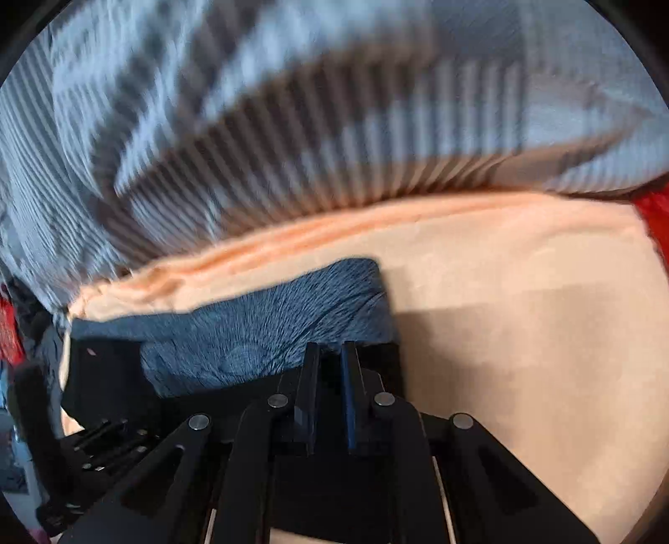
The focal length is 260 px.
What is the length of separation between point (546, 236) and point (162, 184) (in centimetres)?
28.2

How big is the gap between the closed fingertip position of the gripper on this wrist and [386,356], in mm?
28

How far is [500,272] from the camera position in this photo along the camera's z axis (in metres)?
0.147

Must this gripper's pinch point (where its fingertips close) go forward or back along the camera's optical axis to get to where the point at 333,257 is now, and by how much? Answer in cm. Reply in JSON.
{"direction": "forward", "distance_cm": 6.7}

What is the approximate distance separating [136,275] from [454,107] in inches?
13.84

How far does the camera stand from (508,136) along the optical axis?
0.326 feet

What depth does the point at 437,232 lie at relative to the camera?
0.556 feet

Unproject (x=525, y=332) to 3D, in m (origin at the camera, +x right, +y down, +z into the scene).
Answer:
(0.127, 0.031, 0.129)

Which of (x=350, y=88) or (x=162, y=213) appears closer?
(x=350, y=88)

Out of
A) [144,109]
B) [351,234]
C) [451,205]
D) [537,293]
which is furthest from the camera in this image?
[351,234]

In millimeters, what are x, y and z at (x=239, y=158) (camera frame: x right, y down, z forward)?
(-54, -75, 133)

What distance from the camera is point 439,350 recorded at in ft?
0.485

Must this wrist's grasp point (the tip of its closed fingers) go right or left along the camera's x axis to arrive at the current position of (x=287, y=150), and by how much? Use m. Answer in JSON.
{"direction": "left", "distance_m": 0.025}

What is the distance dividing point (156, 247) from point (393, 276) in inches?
9.60

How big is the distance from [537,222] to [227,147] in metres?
0.216

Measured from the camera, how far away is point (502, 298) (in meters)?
0.142

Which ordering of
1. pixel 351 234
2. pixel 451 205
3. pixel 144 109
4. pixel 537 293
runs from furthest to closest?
pixel 351 234 → pixel 451 205 → pixel 537 293 → pixel 144 109

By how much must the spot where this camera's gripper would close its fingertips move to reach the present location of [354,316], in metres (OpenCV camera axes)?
(0.012, -0.020, 0.008)

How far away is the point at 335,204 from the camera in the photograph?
0.182 metres

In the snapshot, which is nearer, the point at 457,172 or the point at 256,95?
the point at 256,95

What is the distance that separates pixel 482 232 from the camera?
15.8cm

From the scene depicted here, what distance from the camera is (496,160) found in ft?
0.387

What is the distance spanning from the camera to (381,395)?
0.076 m

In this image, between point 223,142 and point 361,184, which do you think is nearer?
point 223,142

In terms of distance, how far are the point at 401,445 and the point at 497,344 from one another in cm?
11.9

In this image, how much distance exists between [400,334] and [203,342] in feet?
0.482

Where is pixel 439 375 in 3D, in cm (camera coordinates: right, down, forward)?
(6.8, 5.6, 14.3)
